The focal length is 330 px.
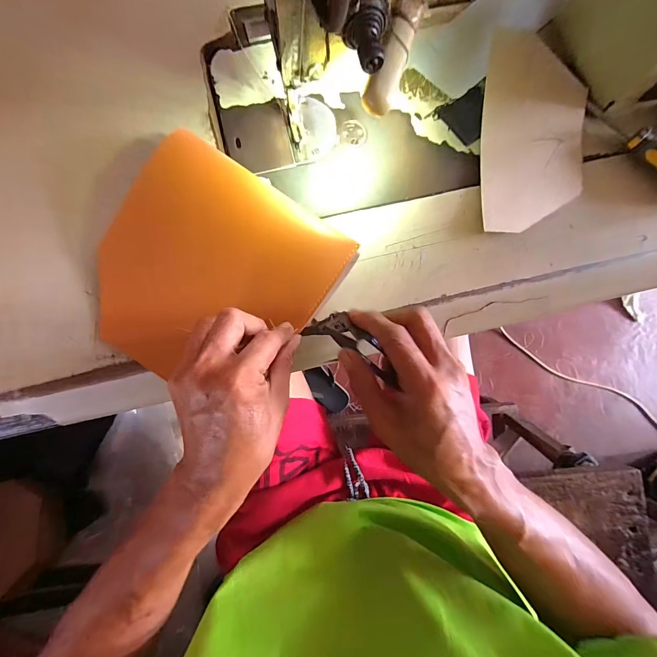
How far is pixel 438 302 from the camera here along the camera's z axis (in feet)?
0.953

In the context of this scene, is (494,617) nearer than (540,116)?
Yes

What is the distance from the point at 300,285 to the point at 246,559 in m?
0.237

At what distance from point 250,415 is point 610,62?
41.0 cm

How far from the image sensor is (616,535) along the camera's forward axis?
0.569 metres

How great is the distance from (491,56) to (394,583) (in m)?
0.459

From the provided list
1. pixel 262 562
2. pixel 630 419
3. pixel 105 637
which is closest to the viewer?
pixel 105 637

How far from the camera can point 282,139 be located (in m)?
0.298

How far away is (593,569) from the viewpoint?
257 millimetres

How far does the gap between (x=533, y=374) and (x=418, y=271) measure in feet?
3.220

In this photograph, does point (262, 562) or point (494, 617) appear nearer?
point (494, 617)

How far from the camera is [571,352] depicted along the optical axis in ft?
3.497

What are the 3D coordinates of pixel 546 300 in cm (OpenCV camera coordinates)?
(20.0, -2.6, 30.3)

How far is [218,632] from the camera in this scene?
23.1cm

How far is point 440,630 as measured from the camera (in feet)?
0.741

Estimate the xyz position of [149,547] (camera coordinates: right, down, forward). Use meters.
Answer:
(-0.122, 0.149, 0.225)

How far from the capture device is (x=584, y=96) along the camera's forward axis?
0.992 feet

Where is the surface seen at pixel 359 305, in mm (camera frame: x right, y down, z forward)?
(27, -20, 287)

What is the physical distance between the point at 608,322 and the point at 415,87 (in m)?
1.125

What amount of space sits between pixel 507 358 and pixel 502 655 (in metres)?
0.949

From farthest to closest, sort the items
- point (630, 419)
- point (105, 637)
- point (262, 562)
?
point (630, 419)
point (262, 562)
point (105, 637)

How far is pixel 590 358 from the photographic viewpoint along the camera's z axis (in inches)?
42.15
